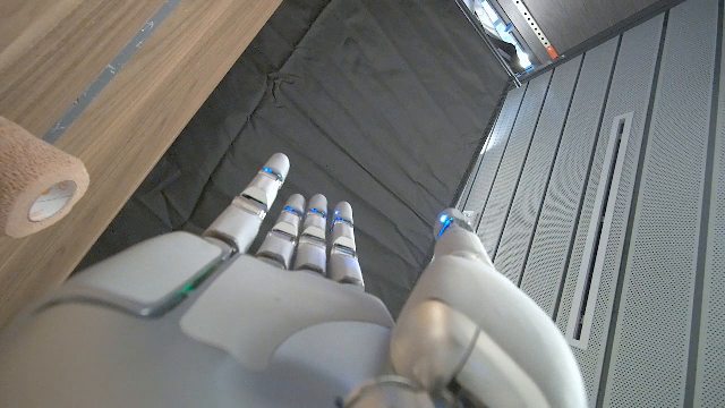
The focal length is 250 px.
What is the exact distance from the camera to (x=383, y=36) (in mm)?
851

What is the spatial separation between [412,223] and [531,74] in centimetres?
210.5

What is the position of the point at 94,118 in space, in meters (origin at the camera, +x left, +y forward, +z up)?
(0.295, 0.282, 0.095)

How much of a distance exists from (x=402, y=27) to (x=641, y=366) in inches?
55.60

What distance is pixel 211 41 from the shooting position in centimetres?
41.3

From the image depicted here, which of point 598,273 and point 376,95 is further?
point 598,273

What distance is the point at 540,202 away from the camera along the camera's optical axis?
60.87 inches

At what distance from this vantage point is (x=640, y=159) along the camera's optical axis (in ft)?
4.06

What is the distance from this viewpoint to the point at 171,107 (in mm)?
417

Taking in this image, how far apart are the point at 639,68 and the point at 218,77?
87.25 inches

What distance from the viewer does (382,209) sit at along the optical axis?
2.869 ft

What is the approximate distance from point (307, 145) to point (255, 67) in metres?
0.22

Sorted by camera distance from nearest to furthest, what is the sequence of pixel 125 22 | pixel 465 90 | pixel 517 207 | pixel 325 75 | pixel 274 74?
pixel 125 22, pixel 274 74, pixel 325 75, pixel 465 90, pixel 517 207

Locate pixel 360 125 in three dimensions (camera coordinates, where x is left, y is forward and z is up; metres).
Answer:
(-0.011, 0.831, 0.260)

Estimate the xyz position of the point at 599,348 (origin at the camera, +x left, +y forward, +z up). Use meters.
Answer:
(-0.977, 1.013, -0.516)

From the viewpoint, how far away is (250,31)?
53.2 centimetres

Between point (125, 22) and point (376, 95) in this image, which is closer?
point (125, 22)

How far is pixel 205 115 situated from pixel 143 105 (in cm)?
26.4

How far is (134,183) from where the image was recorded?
0.45 m

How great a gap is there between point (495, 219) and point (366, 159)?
132.6 centimetres

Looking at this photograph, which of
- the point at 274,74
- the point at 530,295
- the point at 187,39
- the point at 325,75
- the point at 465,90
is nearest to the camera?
the point at 187,39

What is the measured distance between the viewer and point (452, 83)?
3.288 feet

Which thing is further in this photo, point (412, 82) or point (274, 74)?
point (412, 82)
